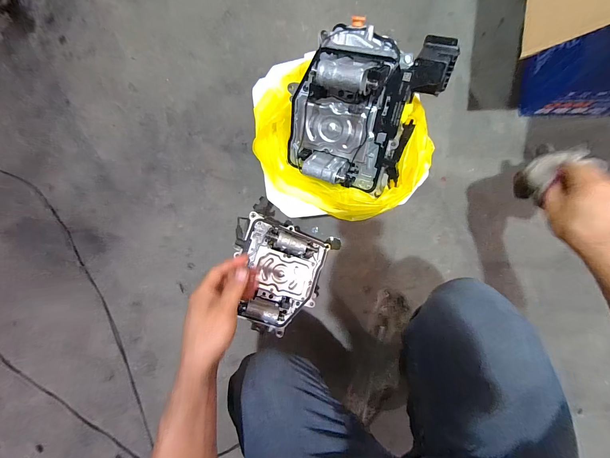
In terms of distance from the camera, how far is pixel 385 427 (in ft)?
2.495

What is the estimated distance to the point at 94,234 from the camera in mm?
839

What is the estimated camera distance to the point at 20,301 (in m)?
0.952

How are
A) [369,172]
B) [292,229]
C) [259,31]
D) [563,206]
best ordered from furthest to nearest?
[259,31] → [292,229] → [369,172] → [563,206]

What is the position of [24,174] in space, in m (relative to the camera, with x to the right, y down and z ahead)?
(-0.954, -0.185, 0.906)

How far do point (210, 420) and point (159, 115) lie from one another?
2.674 feet

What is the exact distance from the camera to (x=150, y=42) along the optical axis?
804 mm

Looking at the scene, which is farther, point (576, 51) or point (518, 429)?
point (576, 51)

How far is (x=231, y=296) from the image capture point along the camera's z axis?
1.064 ft

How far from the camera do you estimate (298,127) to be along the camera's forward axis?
0.478 meters

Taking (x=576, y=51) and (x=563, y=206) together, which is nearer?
(x=563, y=206)

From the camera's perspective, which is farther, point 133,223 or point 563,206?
point 133,223

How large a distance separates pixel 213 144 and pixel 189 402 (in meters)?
0.668

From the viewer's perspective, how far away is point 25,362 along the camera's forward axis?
3.117 feet

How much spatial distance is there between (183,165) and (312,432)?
731 millimetres

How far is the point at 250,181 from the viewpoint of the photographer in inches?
29.91

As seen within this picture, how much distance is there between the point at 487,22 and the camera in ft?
2.188

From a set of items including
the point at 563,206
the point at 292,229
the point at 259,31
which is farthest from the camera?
the point at 259,31

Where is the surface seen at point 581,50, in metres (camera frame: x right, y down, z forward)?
(0.493, -0.318, 0.476)

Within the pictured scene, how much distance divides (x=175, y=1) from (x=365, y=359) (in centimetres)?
115.5

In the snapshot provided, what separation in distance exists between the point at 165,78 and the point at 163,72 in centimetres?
2.1

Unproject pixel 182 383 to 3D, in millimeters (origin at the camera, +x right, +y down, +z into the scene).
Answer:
(-135, 170, 294)

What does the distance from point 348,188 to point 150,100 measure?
706 mm
